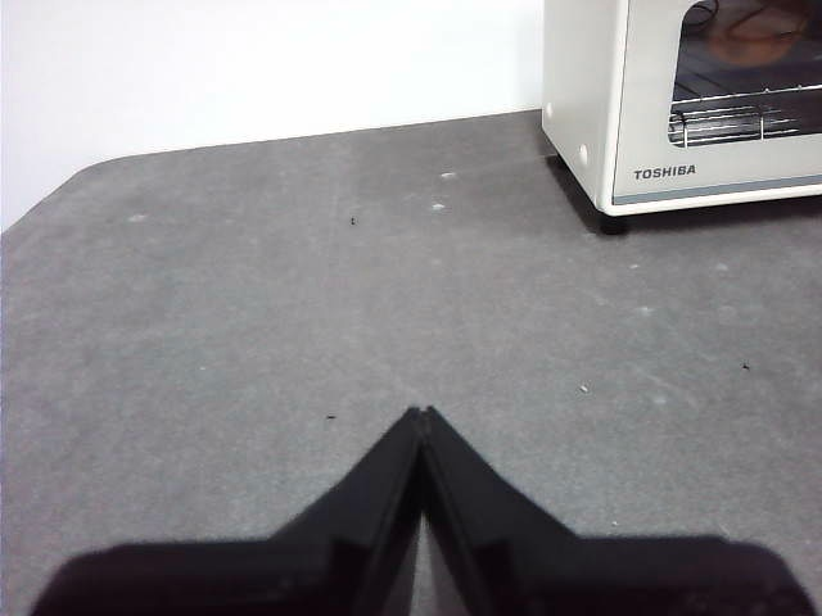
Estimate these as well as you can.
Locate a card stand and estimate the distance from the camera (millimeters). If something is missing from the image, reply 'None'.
None

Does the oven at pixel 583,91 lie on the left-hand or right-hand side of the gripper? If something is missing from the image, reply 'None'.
Right

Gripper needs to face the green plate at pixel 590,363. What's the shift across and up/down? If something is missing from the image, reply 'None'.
None

